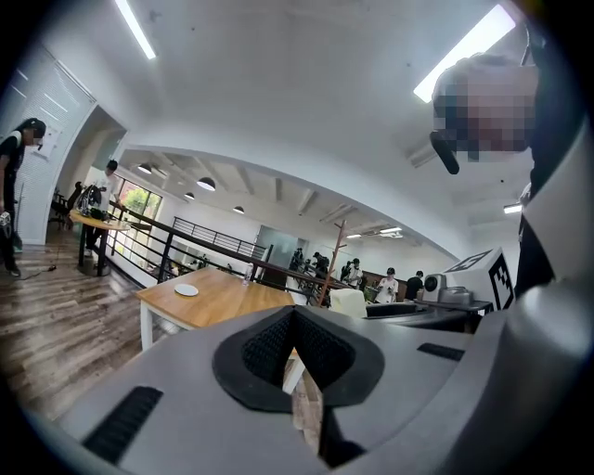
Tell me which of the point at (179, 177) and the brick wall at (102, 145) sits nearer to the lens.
Brick wall not found.
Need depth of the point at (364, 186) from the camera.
1.85m.
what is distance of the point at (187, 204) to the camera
6.94m.
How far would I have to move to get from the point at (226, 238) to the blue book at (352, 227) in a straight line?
Not visible.
